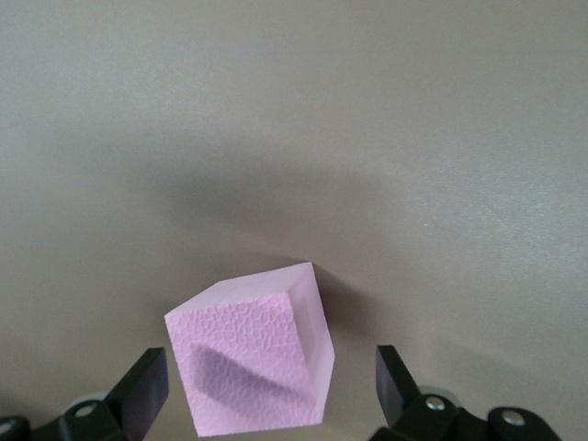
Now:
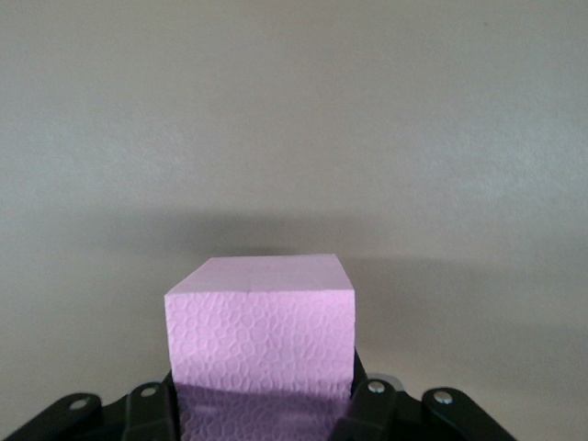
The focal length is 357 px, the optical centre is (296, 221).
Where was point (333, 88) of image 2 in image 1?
[425, 143]
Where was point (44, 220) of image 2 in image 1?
[27, 178]
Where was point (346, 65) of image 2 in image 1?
[451, 120]
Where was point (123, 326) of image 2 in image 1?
[88, 330]
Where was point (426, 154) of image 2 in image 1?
[510, 261]
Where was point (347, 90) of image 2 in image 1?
[441, 151]
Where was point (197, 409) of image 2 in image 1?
moved
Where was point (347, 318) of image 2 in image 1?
moved
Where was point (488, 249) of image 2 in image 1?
[543, 394]
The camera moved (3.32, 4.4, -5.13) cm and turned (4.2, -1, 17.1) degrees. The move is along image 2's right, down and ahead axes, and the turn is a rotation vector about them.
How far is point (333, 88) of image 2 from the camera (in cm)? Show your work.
Match in image 1: (425, 143)
Lens distortion: small
Without the rotation = (425, 143) rotated by (-4.2, 1, -17.1) degrees = (405, 134)
Shift in x = 405 - 333 = 72 px
Pixels from centre = 405 - 296 = 109 px
Depth = (focal length * move right - pixels from centre * move ahead) / shift = (357 * 3.32 - 109 * (-5.13)) / 72 = (1185.24 - (-559.17)) / 72 = 1744.41 / 72 = 24.2 cm
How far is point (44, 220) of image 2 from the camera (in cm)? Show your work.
Match in image 1: (27, 178)
Lens distortion: small
Without the rotation = (27, 178) rotated by (-4.2, 1, -17.1) degrees = (39, 283)
Shift in y = 283 - 220 = 63 px
Pixels from centre = 283 - 221 = 62 px
Depth = (focal length * move down - pixels from centre * move ahead) / shift = (357 * 4.4 - 62 * (-5.13)) / 63 = (1570.8 - (-318.06)) / 63 = 1888.86 / 63 = 30.0 cm
